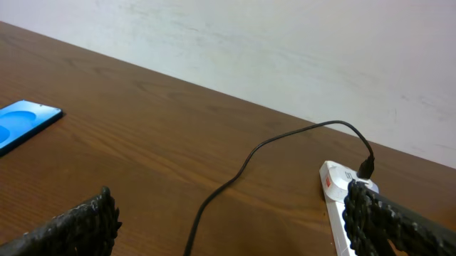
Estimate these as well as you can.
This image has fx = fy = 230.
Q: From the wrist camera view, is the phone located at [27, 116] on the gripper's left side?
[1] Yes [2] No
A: 1
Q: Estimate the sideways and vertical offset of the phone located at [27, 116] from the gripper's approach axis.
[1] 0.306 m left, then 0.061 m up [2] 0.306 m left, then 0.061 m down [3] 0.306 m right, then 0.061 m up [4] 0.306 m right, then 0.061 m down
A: 2
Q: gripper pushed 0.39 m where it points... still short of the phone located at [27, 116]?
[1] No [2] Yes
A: 1
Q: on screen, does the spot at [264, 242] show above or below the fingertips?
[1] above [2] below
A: 2
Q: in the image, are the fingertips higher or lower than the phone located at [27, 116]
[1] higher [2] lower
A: 2
